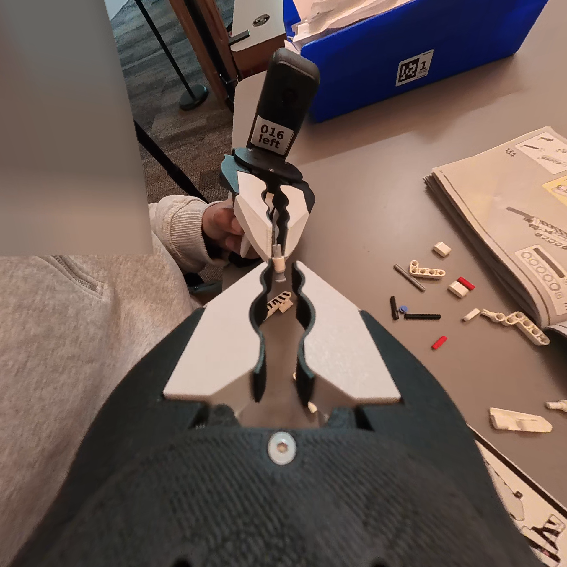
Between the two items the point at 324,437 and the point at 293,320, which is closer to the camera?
the point at 324,437

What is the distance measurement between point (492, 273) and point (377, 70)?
0.286m

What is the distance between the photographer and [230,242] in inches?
10.83

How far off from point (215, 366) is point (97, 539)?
38 millimetres

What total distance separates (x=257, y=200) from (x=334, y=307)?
0.124 m

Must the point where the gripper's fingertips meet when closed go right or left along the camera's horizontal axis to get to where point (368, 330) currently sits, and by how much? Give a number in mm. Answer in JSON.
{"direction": "right", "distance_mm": 30}

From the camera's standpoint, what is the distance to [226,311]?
0.093 metres

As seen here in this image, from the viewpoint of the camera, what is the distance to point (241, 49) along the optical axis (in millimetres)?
448

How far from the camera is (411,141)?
0.310 m

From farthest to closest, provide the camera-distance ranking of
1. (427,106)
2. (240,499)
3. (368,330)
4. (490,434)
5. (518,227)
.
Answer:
(427,106) → (518,227) → (490,434) → (368,330) → (240,499)

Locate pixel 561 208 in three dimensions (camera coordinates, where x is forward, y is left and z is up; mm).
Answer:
(219, -256, 69)

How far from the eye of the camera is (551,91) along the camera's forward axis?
279mm

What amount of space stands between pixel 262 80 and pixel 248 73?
7.1 centimetres

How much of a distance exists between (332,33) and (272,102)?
160mm

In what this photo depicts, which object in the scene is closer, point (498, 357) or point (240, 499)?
point (240, 499)

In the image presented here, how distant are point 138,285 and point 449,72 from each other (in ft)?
1.590

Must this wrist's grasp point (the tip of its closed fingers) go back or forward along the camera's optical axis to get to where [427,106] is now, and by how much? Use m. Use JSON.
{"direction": "forward", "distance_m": 0.169}

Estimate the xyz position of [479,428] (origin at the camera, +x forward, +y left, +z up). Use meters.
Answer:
(0.197, -0.162, -0.120)

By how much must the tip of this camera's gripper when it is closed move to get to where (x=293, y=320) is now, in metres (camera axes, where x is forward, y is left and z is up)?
(0.121, -0.011, -0.057)

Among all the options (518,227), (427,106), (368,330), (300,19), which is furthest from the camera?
(300,19)

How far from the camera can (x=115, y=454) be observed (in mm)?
52

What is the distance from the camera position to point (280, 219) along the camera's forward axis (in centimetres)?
19.0

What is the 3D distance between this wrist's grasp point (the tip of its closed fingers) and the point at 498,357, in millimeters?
213

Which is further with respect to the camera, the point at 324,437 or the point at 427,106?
the point at 427,106

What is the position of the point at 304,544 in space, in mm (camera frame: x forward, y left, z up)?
(38, -3, -42)

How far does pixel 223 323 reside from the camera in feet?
0.285

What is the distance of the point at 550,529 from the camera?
0.549 ft
